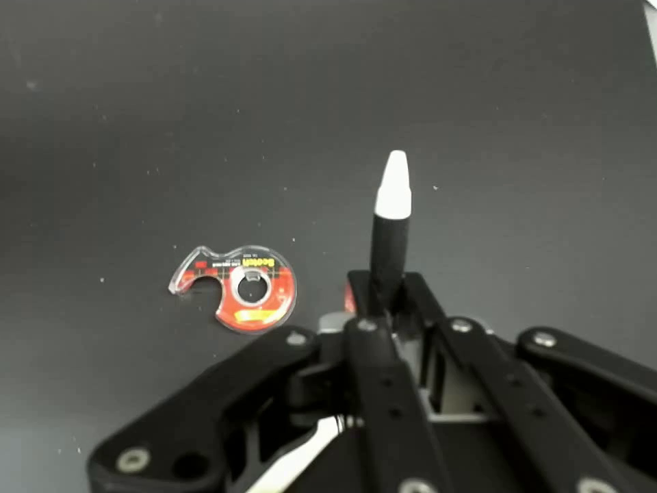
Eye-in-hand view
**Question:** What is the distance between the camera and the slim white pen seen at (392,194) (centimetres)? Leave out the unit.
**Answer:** 15.0

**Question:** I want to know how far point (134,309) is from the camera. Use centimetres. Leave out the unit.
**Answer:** 36.5

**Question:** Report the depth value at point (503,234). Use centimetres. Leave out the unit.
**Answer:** 41.8

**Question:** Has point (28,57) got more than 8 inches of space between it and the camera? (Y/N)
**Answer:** Y

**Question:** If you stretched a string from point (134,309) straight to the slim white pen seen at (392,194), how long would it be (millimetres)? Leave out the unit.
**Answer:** 277

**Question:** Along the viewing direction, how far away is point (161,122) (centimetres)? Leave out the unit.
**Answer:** 42.0

